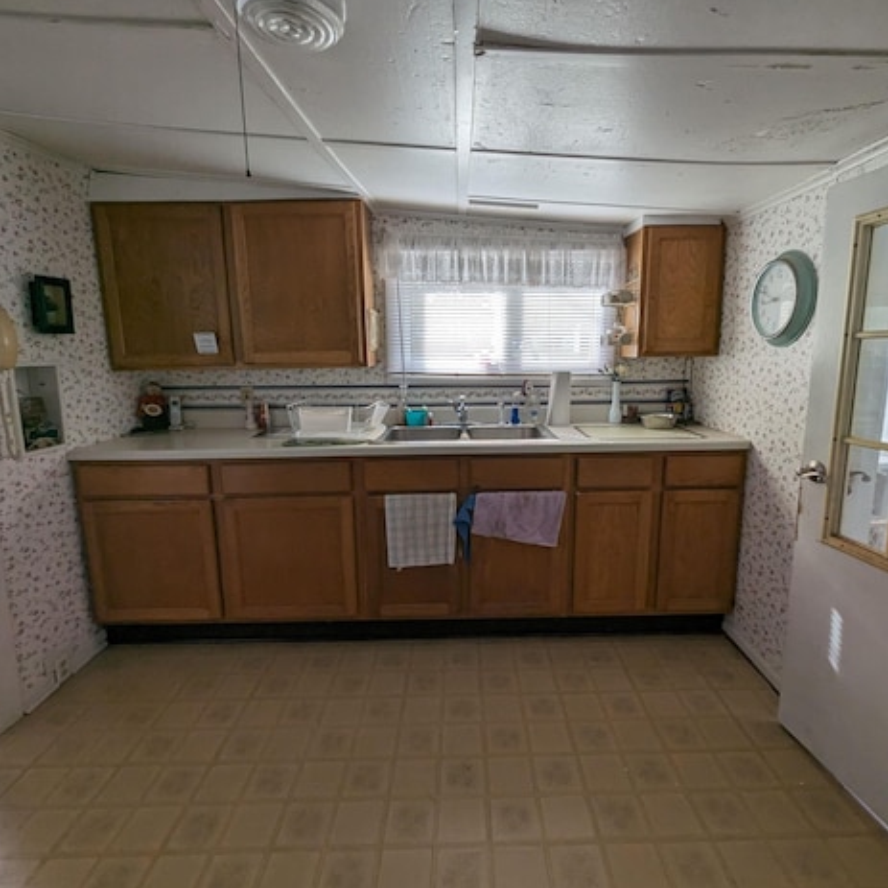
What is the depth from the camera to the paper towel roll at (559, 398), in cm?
271.9
